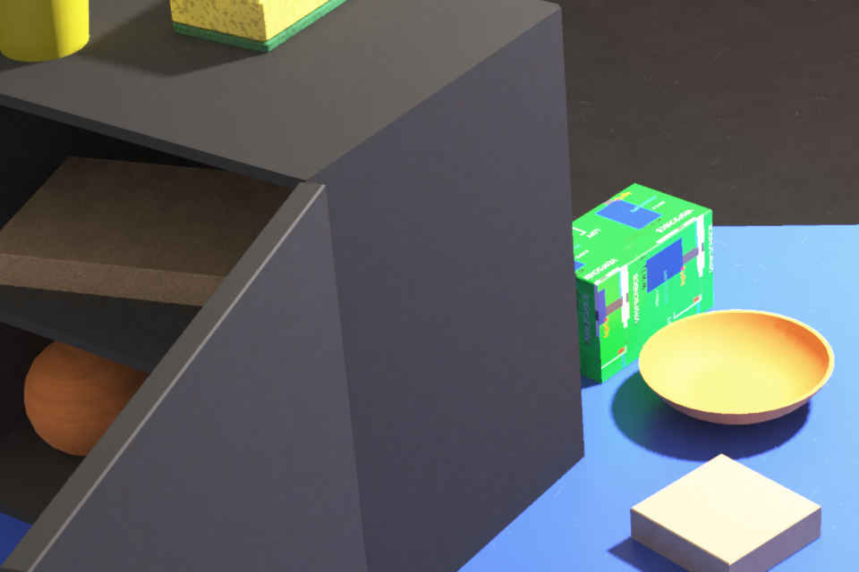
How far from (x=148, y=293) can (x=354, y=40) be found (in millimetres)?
195

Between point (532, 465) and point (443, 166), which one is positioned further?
point (532, 465)

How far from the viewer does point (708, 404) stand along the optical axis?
5.280 feet

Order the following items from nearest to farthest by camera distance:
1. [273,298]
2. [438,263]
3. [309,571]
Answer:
[273,298], [309,571], [438,263]

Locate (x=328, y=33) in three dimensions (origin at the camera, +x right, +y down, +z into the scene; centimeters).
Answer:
(-5.6, -14.1, 141.7)

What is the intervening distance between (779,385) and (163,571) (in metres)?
0.61

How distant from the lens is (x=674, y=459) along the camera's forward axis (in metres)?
1.57

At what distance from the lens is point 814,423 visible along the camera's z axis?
1590mm

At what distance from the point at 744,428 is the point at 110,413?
1.293ft

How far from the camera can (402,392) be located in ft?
4.55

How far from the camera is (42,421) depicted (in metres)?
1.57

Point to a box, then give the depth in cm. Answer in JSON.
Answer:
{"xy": [136, 230], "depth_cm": 150.2}

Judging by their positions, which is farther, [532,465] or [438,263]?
[532,465]

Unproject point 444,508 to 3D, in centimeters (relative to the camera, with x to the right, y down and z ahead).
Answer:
(0.8, 12.8, 145.5)

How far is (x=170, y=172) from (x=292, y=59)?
0.20m

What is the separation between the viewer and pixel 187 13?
4.656 feet

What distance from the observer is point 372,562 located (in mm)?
1407

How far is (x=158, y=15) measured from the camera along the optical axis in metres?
1.46
